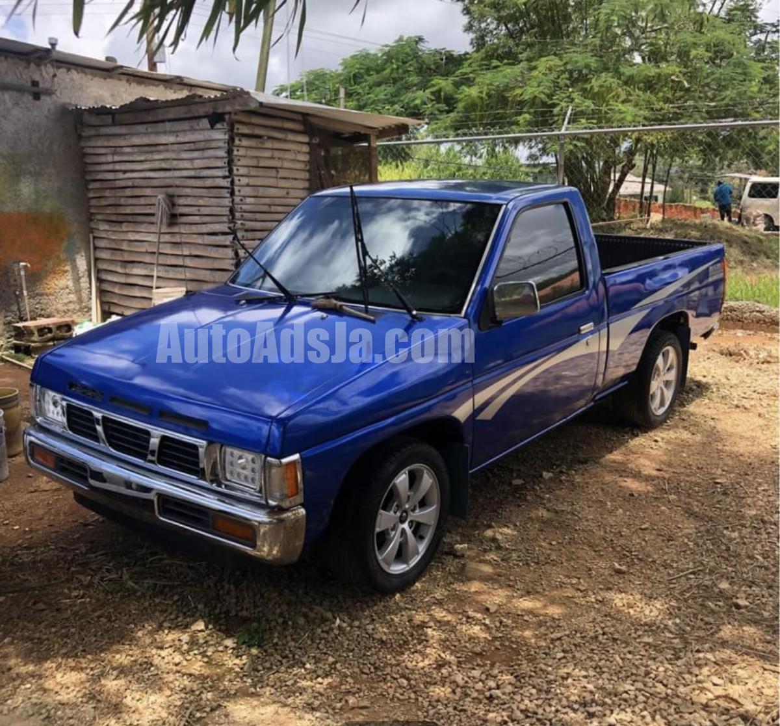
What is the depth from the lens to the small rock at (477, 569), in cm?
378.1
